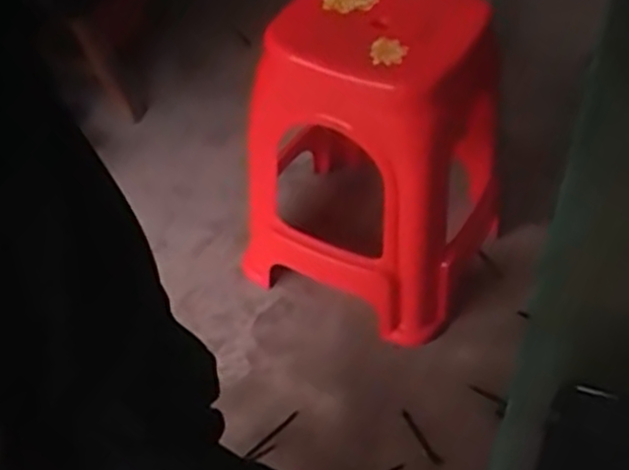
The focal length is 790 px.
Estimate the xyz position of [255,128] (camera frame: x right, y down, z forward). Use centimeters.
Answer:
(-9.2, -16.8, 125.1)

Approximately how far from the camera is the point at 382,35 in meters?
1.130

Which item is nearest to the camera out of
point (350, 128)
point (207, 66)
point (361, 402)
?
point (350, 128)

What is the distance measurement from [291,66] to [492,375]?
577 millimetres

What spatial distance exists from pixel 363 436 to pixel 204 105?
1082mm

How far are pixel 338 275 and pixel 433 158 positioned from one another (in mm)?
261

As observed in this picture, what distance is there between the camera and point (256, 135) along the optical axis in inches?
49.45

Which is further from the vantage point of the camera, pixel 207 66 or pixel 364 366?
pixel 207 66

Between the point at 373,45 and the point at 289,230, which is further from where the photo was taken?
the point at 289,230

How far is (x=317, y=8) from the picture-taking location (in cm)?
123.0

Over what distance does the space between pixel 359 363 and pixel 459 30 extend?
0.551m

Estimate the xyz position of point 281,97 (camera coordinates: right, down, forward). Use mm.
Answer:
(-49, -208, 1197)

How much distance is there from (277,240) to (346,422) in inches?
12.71

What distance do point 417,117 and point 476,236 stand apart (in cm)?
42.6

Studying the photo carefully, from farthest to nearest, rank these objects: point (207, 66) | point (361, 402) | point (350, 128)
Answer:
1. point (207, 66)
2. point (361, 402)
3. point (350, 128)

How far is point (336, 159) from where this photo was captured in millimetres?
1558

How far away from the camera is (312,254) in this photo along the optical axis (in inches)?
50.99

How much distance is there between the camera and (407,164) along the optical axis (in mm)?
1121

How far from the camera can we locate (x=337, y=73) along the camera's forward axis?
1.105 m

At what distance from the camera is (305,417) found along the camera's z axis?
1239 mm

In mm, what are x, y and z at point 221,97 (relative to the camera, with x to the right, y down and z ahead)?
(-233, -346, 1996)

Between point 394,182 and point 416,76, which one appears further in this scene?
point 416,76

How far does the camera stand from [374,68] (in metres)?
1.088
